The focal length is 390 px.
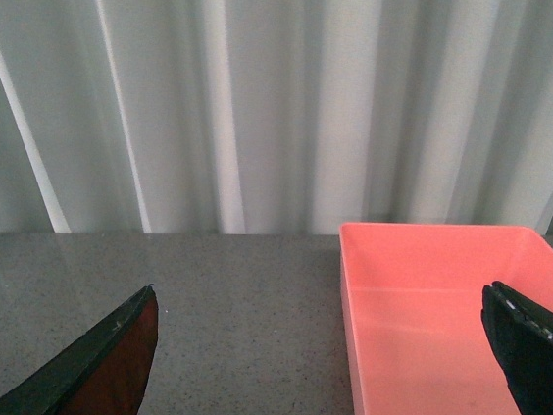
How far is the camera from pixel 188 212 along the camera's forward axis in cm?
70.1

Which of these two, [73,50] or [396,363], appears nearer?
[396,363]

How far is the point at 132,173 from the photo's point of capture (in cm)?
62.9

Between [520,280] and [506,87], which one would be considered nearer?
[520,280]

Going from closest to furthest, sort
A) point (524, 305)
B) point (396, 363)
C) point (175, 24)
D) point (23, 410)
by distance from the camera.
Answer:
point (23, 410), point (524, 305), point (396, 363), point (175, 24)

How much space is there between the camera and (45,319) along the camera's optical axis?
0.506 meters

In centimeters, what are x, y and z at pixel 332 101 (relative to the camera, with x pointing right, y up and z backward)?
(8.2, 15.4, -56.5)

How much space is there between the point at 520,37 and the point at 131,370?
634 mm

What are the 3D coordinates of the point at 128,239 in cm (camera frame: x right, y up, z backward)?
(-25.3, -5.6, -67.0)

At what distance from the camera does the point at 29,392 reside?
65mm

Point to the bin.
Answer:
[353,311]

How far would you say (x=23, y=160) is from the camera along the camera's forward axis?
65.8 centimetres

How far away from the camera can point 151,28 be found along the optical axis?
53.3cm

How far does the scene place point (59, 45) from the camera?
55.6 cm

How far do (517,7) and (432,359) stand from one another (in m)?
0.460

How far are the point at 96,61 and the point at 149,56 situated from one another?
9.2 cm

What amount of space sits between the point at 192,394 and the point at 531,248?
435 mm

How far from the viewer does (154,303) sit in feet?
0.323
